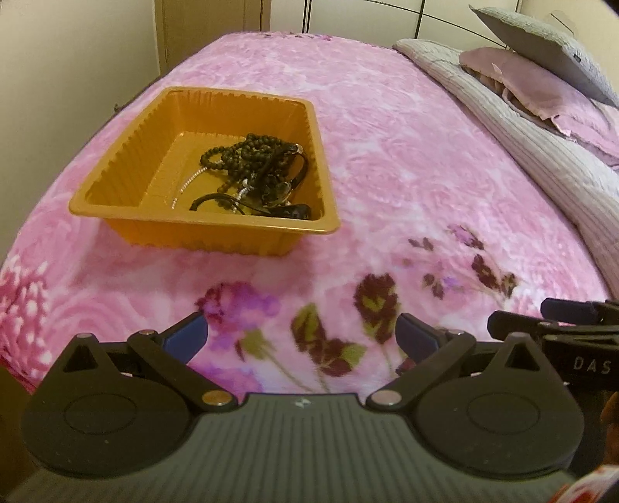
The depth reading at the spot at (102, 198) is 20 cm.
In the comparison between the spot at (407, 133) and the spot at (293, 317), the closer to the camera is the spot at (293, 317).
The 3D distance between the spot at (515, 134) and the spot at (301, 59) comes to 65 cm.
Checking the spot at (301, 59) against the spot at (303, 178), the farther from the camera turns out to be the spot at (301, 59).
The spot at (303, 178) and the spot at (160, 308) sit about 17 cm from each other.
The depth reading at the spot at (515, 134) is 49 cm.
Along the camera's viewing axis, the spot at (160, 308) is 20 cm out.
